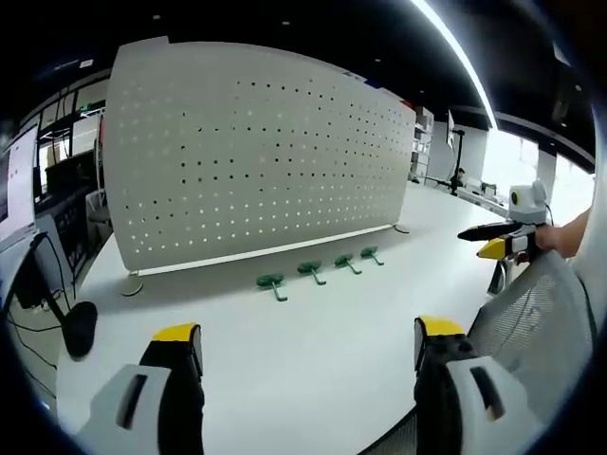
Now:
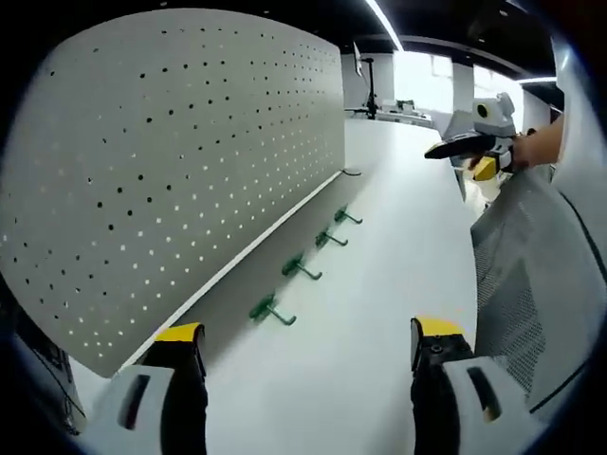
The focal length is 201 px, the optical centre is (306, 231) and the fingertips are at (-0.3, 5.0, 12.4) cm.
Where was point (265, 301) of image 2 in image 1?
[272, 278]
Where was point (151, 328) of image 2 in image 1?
[185, 258]
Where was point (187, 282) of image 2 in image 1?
[229, 243]
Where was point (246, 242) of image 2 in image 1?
[284, 241]
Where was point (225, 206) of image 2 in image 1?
[280, 207]
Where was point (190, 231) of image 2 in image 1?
[247, 212]
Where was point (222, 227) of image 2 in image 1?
[271, 221]
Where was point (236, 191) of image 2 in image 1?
[292, 200]
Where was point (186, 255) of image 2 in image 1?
[238, 225]
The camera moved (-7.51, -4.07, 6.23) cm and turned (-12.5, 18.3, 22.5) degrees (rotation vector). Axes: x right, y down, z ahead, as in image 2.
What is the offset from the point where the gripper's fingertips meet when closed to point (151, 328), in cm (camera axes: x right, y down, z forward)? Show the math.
Match in image 1: (185, 258)
Lens distortion: too large to triangulate
Depth ≈ 17.7 cm
Right of the camera ≈ -19.9 cm
Down from the camera ≈ 12.4 cm
Offset = (right, down, depth) - fingertips = (-19.9, 12.4, 17.7) - (-0.3, 5.0, 12.4) = (-19.6, 7.4, 5.3) cm
If I closed now, would that point be between the fingertips? no
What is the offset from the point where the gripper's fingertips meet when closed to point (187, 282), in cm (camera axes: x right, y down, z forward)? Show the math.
Match in image 1: (229, 243)
Lens distortion: too large to triangulate
Depth ≈ 22.4 cm
Right of the camera ≈ -15.6 cm
Down from the camera ≈ 6.7 cm
Offset = (right, down, depth) - fingertips = (-15.6, 6.7, 22.4) - (-0.3, 5.0, 12.4) = (-15.3, 1.7, 10.0) cm
If I closed now, would that point be between the fingertips? no
